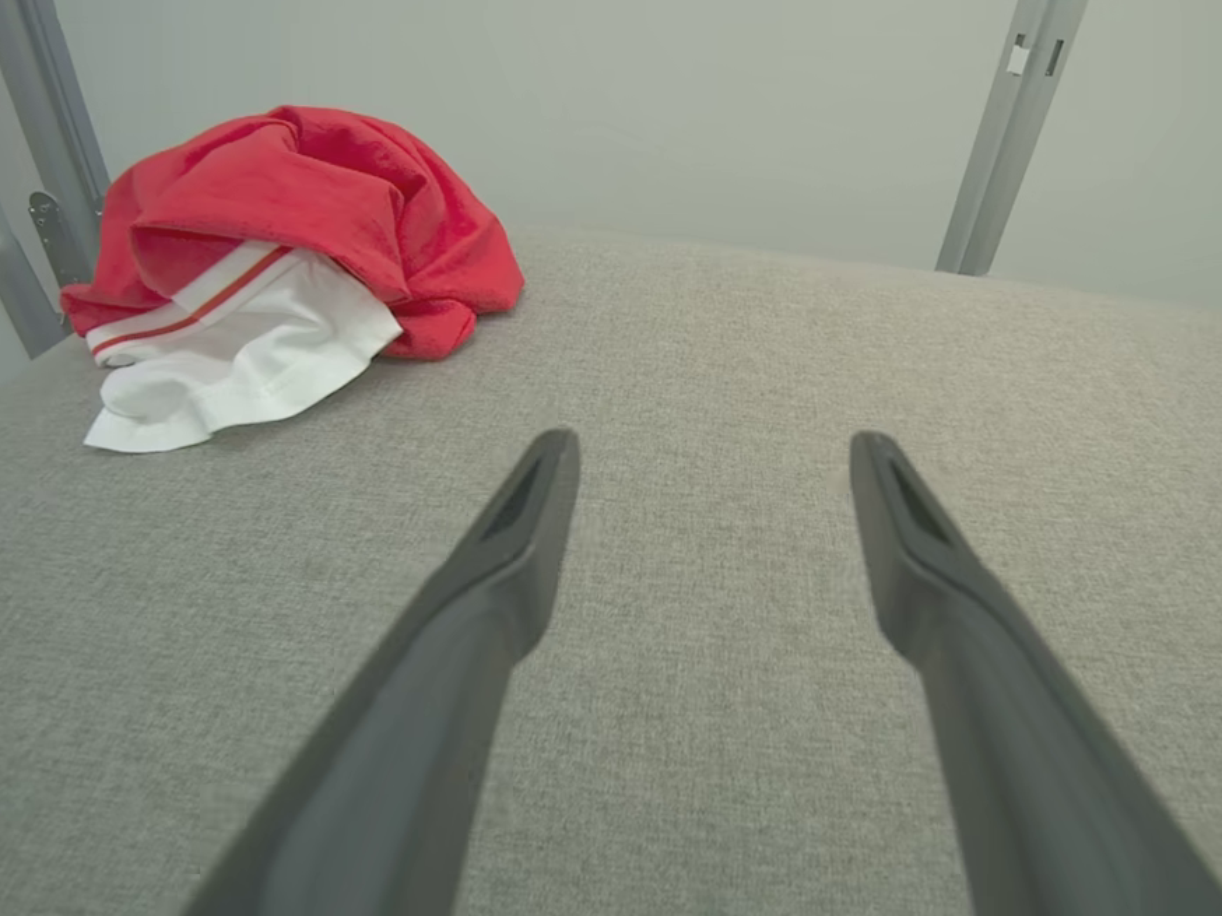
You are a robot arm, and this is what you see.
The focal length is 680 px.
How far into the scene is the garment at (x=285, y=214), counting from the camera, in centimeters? Approx. 23.2 cm
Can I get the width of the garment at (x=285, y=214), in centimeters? Approx. 11.4 cm
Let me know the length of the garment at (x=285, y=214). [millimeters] Approx. 175 mm
